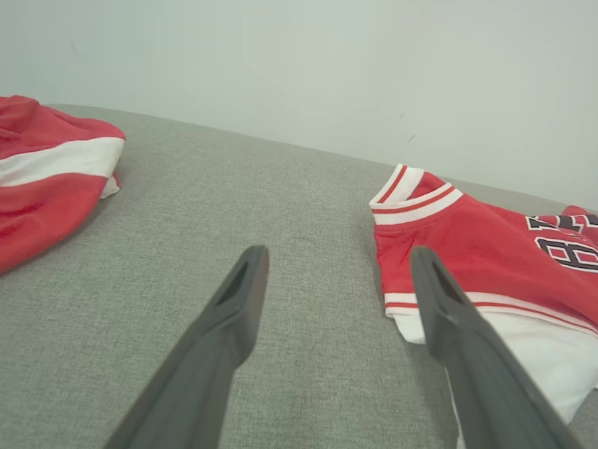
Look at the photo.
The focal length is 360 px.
the garment at (515, 274) observed depth: 24.0 cm
depth of the spot at (245, 183): 35.0 cm
range delta the spot at (134, 297) minus the spot at (480, 407): 16.0 cm
the spot at (424, 14) depth value: 58.4 cm
distance camera to the spot at (555, 84): 62.7 cm
measured depth of the spot at (267, 234): 28.7 cm
